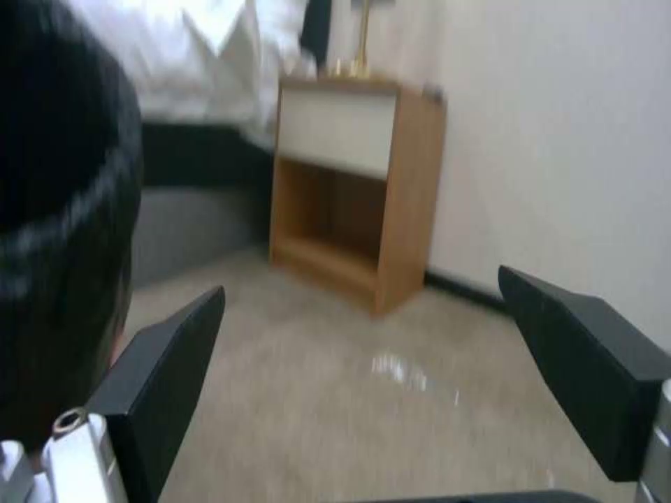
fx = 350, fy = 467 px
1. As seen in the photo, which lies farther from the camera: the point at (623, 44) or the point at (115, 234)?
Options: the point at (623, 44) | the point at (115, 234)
the point at (623, 44)
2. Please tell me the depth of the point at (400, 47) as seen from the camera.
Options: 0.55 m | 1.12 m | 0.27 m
1.12 m
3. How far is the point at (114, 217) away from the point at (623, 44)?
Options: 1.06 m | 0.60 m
1.06 m
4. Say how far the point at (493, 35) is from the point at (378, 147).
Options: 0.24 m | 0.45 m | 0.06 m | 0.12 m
0.45 m
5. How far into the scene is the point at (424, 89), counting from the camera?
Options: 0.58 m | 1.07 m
1.07 m
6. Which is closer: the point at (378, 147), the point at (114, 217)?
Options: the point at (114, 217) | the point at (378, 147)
the point at (114, 217)
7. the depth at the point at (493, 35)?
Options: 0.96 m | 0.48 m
0.96 m
